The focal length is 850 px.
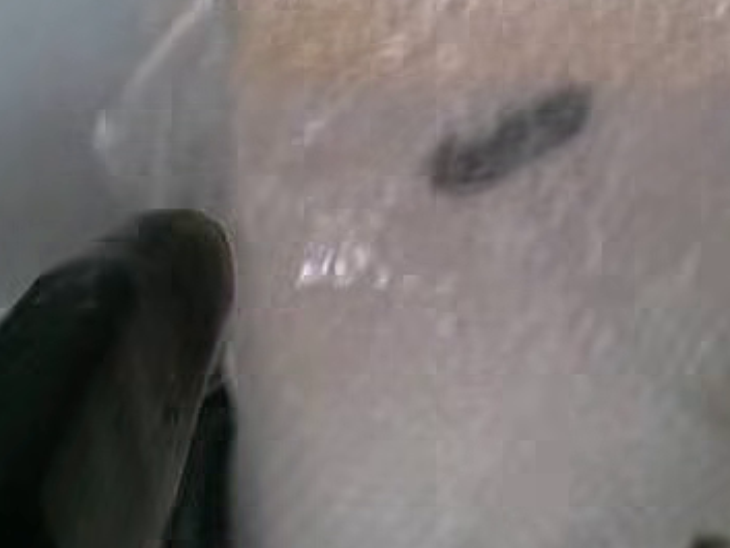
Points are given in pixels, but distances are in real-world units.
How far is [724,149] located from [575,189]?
43mm

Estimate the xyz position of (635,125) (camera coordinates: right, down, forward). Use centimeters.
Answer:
(7.5, -4.1, 22.5)

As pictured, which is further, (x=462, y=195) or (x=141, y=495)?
(x=462, y=195)

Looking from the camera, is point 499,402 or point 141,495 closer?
point 141,495

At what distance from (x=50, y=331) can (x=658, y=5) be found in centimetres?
18.5

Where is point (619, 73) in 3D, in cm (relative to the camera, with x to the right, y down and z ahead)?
(6.9, -5.4, 21.7)

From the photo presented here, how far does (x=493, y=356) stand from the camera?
10.66 inches

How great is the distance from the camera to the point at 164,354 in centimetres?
8.0

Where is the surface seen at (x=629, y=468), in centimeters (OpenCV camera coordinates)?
(9.2, 6.7, 28.7)

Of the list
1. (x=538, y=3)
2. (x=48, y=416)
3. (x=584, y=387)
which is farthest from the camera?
(x=584, y=387)

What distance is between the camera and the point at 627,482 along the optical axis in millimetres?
291

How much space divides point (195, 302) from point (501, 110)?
0.503ft

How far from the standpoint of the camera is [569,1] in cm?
20.9

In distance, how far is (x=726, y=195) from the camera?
23.2 centimetres

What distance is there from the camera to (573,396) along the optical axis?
0.274m

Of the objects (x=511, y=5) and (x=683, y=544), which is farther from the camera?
(x=683, y=544)

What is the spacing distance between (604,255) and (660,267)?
0.017 m

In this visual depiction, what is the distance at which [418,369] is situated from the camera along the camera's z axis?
0.913 ft

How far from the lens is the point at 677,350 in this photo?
0.844 feet

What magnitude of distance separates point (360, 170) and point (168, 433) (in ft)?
0.540

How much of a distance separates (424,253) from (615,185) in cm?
6.0

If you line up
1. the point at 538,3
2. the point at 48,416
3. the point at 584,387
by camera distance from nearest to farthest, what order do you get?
the point at 48,416 < the point at 538,3 < the point at 584,387

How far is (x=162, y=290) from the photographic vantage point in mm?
83
